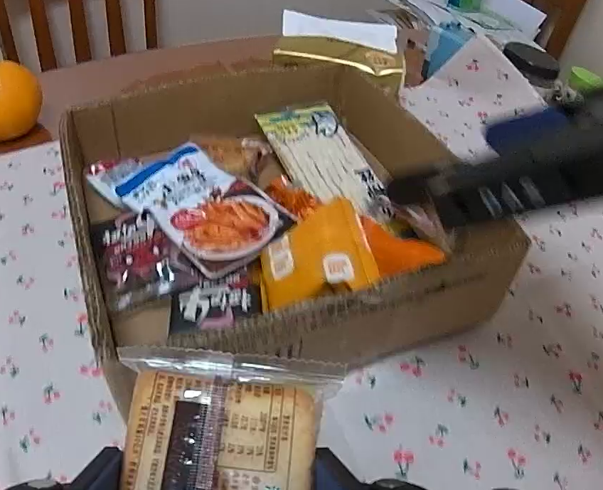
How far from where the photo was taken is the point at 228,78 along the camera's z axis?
0.43 metres

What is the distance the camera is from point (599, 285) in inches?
16.12

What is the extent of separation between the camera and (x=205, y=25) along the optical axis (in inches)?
51.05

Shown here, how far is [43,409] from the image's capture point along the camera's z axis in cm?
27.1

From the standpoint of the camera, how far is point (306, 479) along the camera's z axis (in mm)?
134

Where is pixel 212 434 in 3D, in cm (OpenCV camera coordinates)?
(-2.4, 5.2, 13.8)

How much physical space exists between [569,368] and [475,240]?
116mm

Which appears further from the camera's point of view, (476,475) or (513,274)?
(513,274)

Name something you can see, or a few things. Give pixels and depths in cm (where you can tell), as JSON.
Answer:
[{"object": "cardboard box", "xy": [437, 297], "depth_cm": 29.5}, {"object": "orange", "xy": [2, 101], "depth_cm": 42.8}, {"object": "clear-wrapped bread pack", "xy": [224, 488]}]

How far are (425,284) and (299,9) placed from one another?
51.03 inches

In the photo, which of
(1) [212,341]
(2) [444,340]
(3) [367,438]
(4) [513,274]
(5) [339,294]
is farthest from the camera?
(2) [444,340]

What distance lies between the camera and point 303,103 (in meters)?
0.47

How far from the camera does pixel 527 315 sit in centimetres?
37.2

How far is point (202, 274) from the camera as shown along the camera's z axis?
309 millimetres

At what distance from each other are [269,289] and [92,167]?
18.4 centimetres

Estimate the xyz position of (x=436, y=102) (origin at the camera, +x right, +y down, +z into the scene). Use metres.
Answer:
(0.160, -0.169, 0.594)

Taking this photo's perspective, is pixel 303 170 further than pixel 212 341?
Yes

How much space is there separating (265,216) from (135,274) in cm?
9.6
